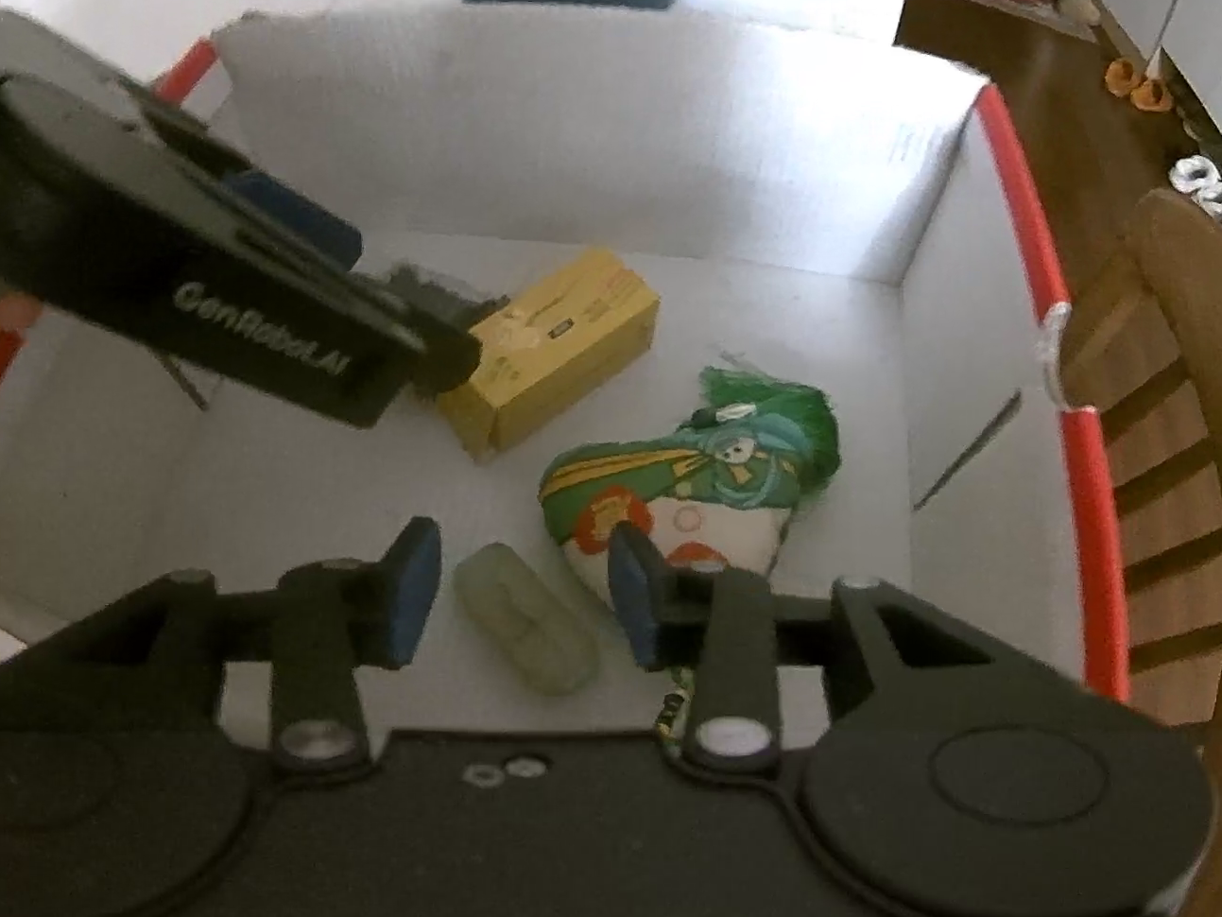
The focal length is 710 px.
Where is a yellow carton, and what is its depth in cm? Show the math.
Pixel: (572, 330)
Edge pixels: (446, 418), (642, 282)
Size in the image = √((642 − 446)² + (418 − 282)²) = 239 px
Physical size ≈ 8.2 cm
Depth = focal length × physical size / size in the image = 710 × 8.2 / 239 = 24.4 cm
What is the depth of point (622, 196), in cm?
26.5
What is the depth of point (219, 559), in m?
0.231
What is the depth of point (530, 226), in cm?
28.9
